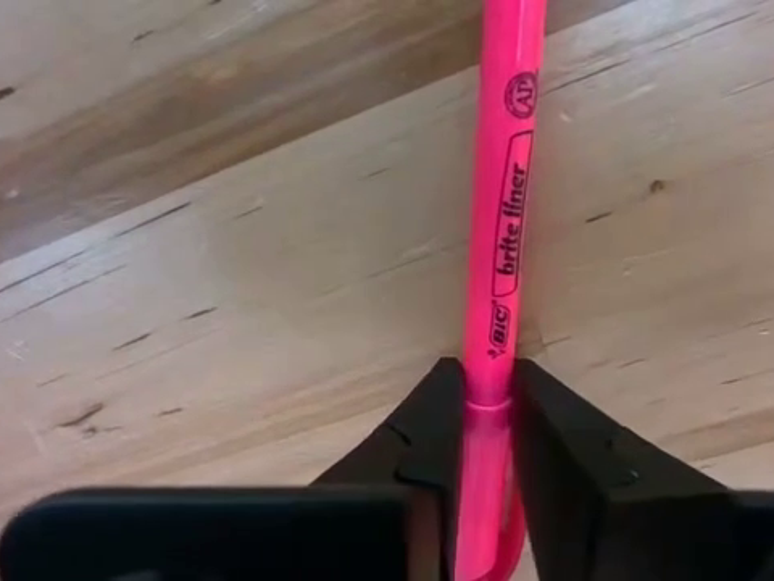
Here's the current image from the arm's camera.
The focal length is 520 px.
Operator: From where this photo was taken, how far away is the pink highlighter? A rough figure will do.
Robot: About 11 centimetres from the camera.
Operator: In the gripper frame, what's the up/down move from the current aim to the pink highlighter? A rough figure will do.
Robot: I'd say 3 centimetres down.
